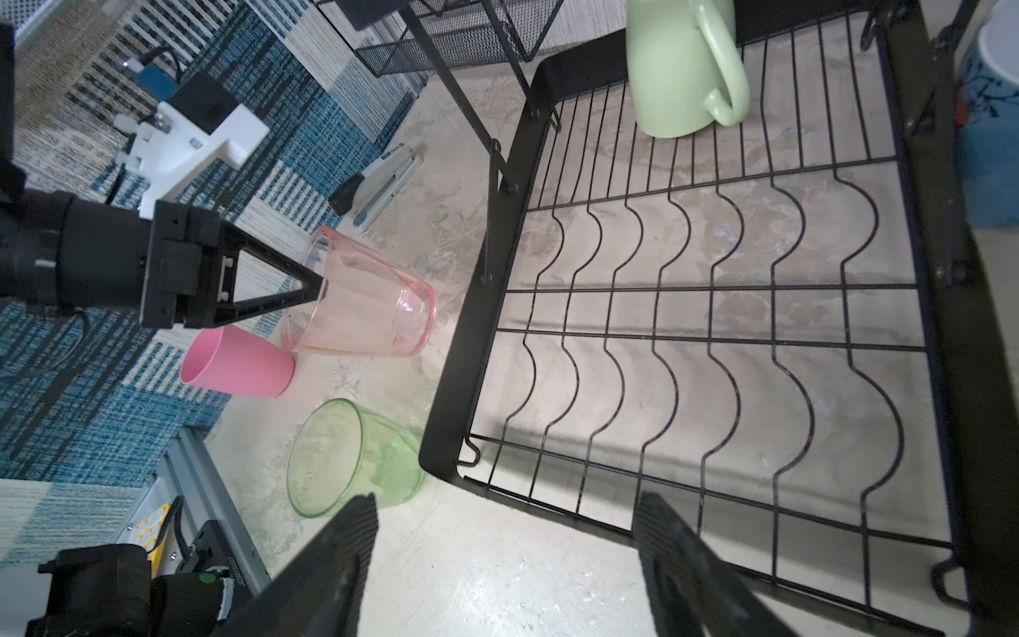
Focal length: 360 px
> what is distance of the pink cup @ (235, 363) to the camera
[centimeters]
45 cm
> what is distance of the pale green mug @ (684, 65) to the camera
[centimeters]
28 cm
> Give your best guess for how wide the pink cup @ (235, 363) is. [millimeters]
78 mm
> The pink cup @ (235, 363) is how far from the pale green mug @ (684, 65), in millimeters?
558 mm
